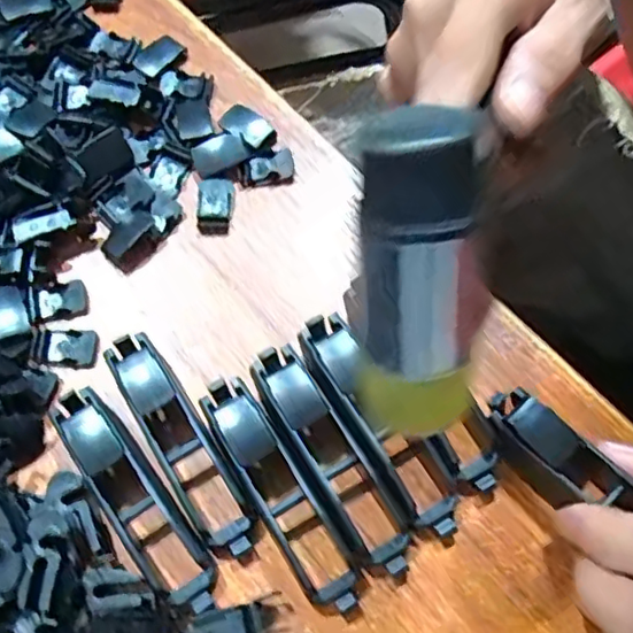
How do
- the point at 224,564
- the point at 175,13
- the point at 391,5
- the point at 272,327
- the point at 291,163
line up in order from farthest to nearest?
the point at 391,5, the point at 175,13, the point at 291,163, the point at 272,327, the point at 224,564

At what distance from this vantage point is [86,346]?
0.227 m

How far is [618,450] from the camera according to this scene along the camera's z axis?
0.200 m

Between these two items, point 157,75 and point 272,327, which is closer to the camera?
point 272,327

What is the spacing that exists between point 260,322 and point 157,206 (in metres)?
0.058

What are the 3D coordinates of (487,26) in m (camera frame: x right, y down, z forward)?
(0.046, -0.077, 0.194)

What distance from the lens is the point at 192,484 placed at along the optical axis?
0.688 feet

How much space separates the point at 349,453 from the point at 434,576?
4.4 cm

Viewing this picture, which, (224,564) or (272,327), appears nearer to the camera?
(224,564)

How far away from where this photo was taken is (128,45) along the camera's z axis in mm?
281

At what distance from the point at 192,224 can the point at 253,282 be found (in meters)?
0.033

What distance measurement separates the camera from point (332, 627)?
192 millimetres

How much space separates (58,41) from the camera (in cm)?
27.4

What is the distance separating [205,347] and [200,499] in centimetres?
5.0

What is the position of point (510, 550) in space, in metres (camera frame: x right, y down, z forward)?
(0.058, 0.070, 0.201)

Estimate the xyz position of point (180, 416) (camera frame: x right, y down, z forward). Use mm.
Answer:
(-43, 32, 216)

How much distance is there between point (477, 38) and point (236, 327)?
112 millimetres

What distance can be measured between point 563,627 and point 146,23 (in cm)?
26.7

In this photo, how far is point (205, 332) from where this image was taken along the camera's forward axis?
23.3 centimetres

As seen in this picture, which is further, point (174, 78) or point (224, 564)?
point (174, 78)

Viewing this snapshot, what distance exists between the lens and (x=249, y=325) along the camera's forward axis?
0.230 metres

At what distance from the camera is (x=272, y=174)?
10.06 inches

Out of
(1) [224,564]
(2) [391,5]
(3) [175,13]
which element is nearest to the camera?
(1) [224,564]
